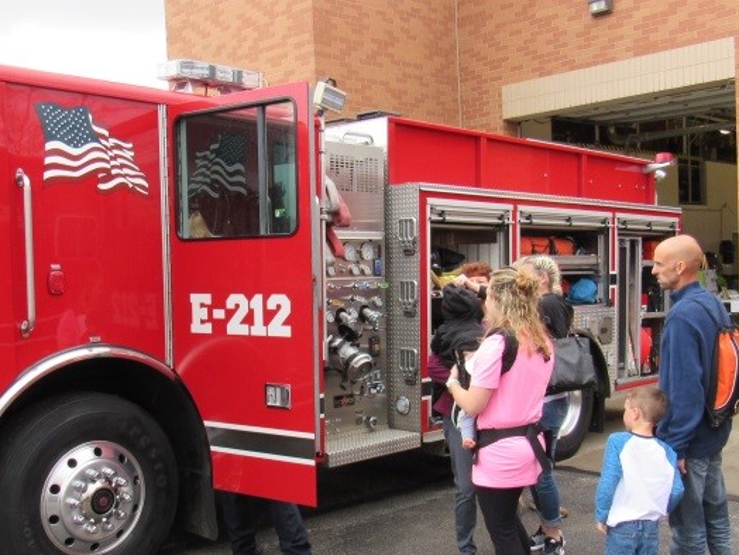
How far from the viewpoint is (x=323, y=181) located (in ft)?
18.0

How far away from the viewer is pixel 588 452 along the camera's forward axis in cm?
808

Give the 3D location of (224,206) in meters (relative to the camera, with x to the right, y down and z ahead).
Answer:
(-0.78, -0.38, 5.06)

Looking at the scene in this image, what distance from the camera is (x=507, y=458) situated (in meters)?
3.96

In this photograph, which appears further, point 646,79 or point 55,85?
point 646,79

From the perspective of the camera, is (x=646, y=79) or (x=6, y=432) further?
(x=646, y=79)

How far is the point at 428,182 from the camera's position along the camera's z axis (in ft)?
21.7

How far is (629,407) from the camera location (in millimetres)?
4017

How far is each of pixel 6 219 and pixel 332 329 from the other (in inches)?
86.0

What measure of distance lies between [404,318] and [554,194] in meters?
2.39

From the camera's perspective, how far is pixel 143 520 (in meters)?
4.80

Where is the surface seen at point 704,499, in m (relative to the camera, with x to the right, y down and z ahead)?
(1.48, 0.98, 4.15)

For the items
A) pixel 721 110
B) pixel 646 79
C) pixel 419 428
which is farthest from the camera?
pixel 721 110

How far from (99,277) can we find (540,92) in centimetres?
1166

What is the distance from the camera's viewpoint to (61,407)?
4.59 m

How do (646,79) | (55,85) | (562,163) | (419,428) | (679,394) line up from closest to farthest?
(679,394) < (55,85) < (419,428) < (562,163) < (646,79)

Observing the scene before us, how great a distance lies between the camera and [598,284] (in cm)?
830

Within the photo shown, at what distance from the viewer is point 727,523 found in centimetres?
422

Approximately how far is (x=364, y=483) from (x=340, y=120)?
2.73 meters

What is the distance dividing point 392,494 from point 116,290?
2.82 meters

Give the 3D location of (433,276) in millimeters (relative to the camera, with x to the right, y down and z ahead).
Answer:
(438, -7, 6465)

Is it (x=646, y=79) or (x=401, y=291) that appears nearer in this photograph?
(x=401, y=291)

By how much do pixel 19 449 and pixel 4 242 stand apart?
0.99 m
